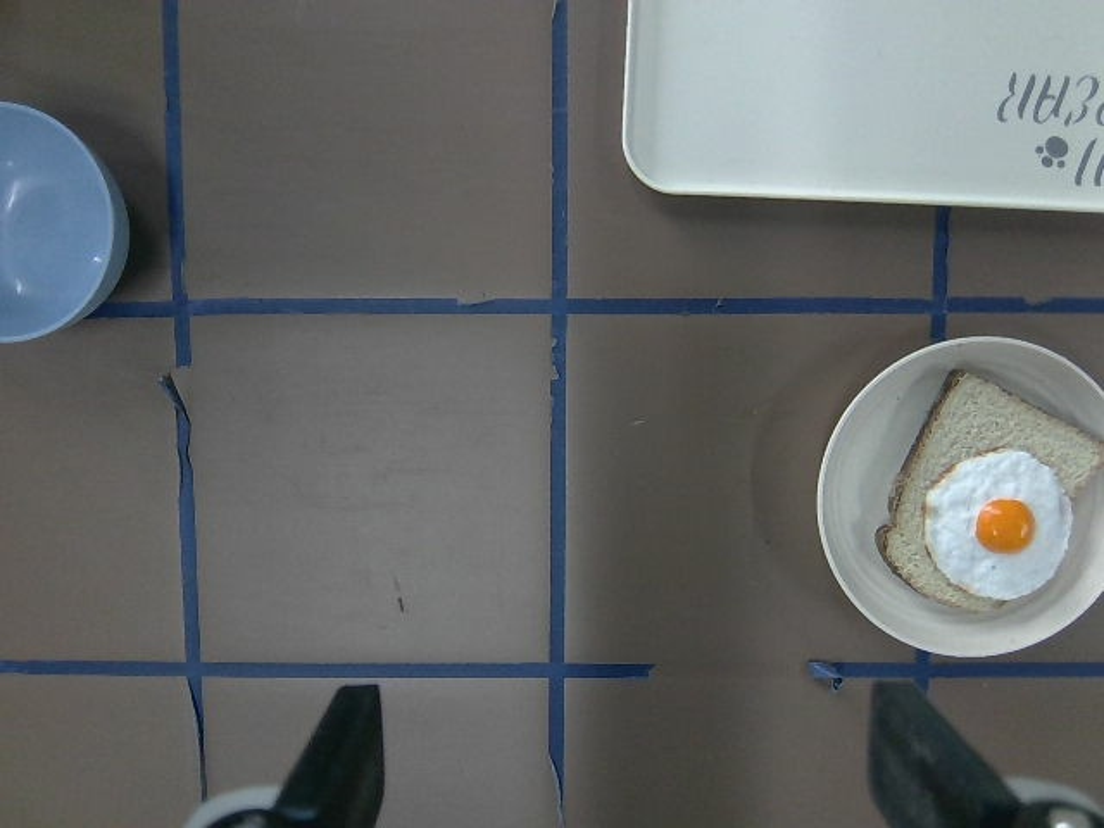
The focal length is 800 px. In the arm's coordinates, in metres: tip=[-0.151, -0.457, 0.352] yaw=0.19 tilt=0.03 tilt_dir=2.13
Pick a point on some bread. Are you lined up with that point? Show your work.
Bread: pixel (975, 418)
Spot straight below the gripper: (581, 460)
Offset right in the image ≈ 0.243 m
Offset up in the image ≈ 0.028 m
Image right, in the arm's axes = (cos(yaw), sin(yaw)) = (cos(0.19), sin(0.19)) = (0.982, 0.189)
Image up, in the arm's axes = (-sin(yaw), cos(yaw)) = (-0.189, 0.982)
Move = offset right × image right + offset up × image up = 0.243 × (0.982, 0.189) + 0.028 × (-0.189, 0.982) = (0.233, 0.073) m
Goal = tip + move = (-0.151, -0.457) + (0.233, 0.073) = (0.082, -0.384) m
Distance to move = √(0.233² + 0.073²) = 0.244 m
Lined up (within 0.02 m)? 0.244 ≥ 0.02, so no
